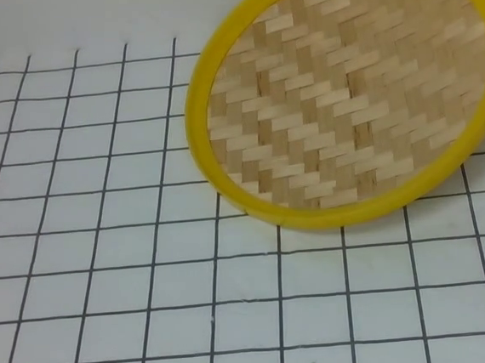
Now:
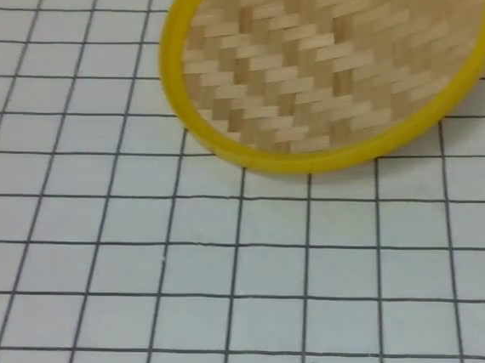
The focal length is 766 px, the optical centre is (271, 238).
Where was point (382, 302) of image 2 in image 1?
[427, 340]
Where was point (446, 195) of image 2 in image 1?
[476, 230]
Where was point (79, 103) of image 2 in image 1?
[116, 179]
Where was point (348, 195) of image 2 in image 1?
[381, 240]
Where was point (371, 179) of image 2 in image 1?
[402, 223]
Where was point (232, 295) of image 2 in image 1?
[282, 347]
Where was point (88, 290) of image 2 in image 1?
[144, 355]
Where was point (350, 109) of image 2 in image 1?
[372, 160]
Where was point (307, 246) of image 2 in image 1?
[348, 292]
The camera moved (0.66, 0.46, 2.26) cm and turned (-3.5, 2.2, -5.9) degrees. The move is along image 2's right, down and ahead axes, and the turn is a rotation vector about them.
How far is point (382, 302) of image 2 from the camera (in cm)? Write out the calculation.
Match in image 1: (427, 340)
Lens distortion: small
Corrected for the turn = (427, 340) rotated by (3.5, -2.2, 5.9) degrees = (387, 306)
Parallax in x = 387 - 382 = 5 px, too small to triangulate
Depth ≈ 49.4 cm
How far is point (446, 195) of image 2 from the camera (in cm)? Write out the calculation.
Match in image 1: (476, 230)
Lens distortion: small
Corrected for the turn = (476, 230) rotated by (3.5, -2.2, 5.9) degrees = (447, 203)
Parallax in y = 203 - 195 = 8 px, too small to triangulate
Depth ≈ 53.9 cm
